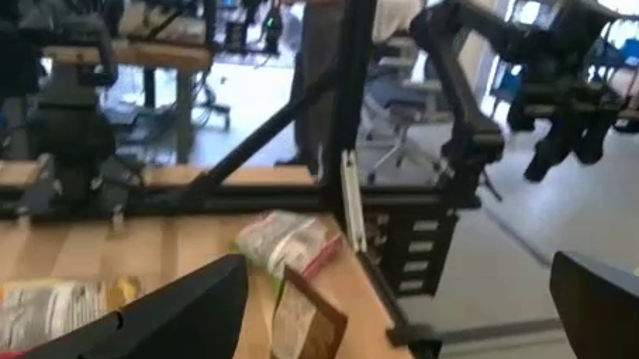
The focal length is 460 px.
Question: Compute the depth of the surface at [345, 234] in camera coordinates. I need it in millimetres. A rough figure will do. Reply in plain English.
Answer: That's 684 mm.

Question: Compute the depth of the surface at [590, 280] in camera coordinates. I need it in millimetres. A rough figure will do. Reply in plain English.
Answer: That's 87 mm.

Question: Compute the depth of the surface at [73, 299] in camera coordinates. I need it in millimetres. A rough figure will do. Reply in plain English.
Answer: That's 339 mm.

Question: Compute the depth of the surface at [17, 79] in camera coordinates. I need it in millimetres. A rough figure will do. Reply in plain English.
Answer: That's 380 mm.

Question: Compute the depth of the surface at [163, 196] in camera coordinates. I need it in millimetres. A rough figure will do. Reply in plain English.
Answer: That's 683 mm.

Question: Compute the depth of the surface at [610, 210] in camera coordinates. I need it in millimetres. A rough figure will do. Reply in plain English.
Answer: That's 3094 mm.

